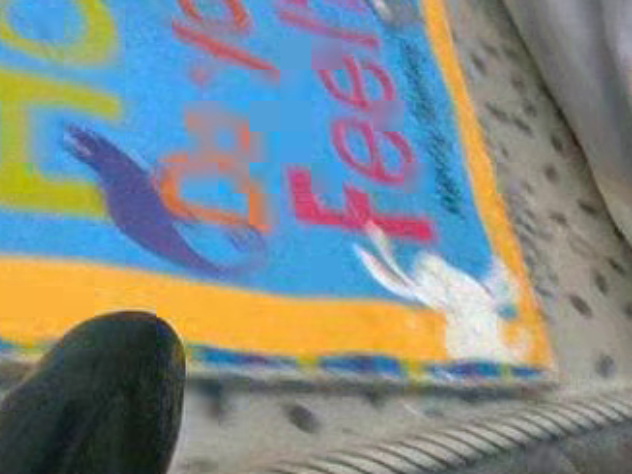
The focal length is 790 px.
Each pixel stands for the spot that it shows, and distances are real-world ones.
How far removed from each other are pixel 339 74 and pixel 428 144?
0.112 feet

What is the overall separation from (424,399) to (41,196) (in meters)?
0.10

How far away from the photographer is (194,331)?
175 millimetres

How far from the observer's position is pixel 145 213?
0.18 meters

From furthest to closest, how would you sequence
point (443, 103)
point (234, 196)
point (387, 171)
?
point (443, 103)
point (387, 171)
point (234, 196)

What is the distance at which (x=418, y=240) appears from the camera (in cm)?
22.1

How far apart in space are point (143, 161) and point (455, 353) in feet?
0.30

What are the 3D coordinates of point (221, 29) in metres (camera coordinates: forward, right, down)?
(0.226, -0.025, -0.056)

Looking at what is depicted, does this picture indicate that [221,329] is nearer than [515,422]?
Yes

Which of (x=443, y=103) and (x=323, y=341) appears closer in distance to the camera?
(x=323, y=341)

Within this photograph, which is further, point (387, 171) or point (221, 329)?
point (387, 171)

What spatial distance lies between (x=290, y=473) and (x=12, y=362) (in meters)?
0.06

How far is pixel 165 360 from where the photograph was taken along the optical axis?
0.10m

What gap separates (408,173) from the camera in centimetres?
23.4

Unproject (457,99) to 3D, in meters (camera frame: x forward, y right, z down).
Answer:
(0.268, 0.048, -0.046)

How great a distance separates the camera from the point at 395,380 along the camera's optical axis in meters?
0.20

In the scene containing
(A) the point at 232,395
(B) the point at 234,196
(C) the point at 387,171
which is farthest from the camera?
(C) the point at 387,171

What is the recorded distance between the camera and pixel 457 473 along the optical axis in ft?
0.64

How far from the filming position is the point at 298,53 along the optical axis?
238mm

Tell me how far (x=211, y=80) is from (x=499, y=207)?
98 millimetres

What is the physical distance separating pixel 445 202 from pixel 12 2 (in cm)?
12.4

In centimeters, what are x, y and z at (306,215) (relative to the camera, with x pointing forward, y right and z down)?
(20.5, -0.2, -0.5)

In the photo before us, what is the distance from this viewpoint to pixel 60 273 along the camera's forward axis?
0.17 metres
